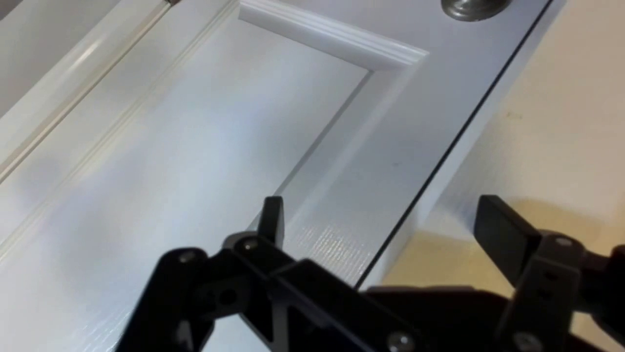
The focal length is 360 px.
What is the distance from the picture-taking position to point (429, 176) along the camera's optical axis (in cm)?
31.7

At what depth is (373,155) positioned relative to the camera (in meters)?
0.343

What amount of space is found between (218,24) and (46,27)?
0.327 metres

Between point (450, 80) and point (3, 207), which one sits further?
point (3, 207)

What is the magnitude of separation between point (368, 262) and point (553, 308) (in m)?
0.222

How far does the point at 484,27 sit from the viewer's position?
14.46 inches

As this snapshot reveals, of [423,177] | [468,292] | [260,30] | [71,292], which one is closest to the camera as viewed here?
[468,292]

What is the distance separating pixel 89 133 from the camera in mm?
466

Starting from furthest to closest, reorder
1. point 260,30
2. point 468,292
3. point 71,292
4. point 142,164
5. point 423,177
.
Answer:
point 260,30
point 142,164
point 71,292
point 423,177
point 468,292

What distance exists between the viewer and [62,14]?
596 mm

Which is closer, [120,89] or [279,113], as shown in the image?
[279,113]

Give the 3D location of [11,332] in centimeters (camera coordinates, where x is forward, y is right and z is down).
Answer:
(36.3, -30.6, 15.7)

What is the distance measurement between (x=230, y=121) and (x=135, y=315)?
347 millimetres

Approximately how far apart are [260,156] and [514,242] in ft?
0.934

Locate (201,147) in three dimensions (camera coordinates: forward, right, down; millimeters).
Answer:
(408, -129, -33)

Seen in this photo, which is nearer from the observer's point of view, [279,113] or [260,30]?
[279,113]

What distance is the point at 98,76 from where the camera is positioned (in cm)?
51.1

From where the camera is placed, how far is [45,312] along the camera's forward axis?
0.364 meters

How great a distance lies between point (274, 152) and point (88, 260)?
0.227 m

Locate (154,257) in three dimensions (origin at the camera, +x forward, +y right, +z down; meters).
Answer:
(0.358, -0.160, 0.081)

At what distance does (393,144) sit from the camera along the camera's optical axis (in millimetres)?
342

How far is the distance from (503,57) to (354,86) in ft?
0.481

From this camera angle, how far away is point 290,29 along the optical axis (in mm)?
459
